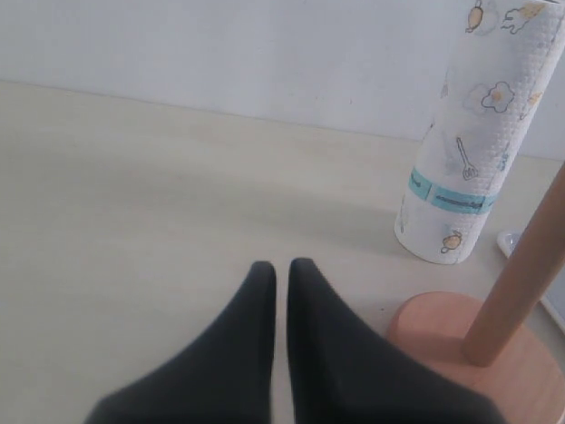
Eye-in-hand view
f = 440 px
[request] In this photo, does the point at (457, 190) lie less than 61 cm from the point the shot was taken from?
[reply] yes
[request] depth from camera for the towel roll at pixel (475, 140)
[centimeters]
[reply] 37.9 cm
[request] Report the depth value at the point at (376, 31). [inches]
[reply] 23.2 in
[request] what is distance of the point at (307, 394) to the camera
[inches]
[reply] 3.1 in
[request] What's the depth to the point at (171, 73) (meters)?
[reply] 0.628 m
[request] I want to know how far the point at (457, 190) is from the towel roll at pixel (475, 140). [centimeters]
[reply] 4.9 cm
